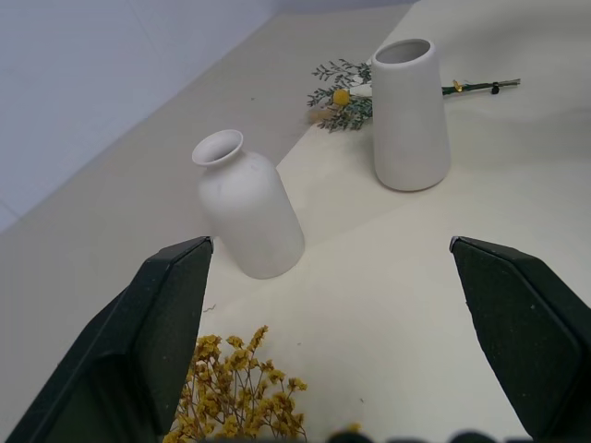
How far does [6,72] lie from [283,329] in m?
0.566

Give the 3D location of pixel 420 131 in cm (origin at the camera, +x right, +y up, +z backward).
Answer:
(11.4, 8.4, -33.2)

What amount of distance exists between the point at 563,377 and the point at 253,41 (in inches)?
36.12

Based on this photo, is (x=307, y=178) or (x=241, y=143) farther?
(x=307, y=178)

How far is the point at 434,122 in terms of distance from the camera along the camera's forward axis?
1.088 ft

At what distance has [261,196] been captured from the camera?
11.98 inches

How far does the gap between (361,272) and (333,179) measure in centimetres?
13.9

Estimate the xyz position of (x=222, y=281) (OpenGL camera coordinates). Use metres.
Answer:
(-0.077, -0.062, -0.380)

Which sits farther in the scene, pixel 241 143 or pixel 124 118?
pixel 124 118

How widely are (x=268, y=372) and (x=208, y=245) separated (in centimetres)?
20.3

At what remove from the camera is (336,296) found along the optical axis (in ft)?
1.077

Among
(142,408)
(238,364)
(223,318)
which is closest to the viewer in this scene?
(142,408)

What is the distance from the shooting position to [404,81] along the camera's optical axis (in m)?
0.301

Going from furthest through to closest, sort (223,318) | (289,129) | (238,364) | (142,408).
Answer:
(289,129), (223,318), (238,364), (142,408)

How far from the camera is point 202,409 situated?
0.771ft

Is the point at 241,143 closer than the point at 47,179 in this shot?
Yes

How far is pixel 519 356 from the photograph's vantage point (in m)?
0.074

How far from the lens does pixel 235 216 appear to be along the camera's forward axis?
30.1 centimetres

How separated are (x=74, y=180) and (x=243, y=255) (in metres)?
0.460

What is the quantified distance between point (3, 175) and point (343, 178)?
0.529m

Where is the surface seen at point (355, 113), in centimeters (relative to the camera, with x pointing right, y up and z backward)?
(8.1, 14.7, -48.7)

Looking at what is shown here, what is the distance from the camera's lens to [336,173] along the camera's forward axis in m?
0.442

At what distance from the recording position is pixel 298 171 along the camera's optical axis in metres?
0.466
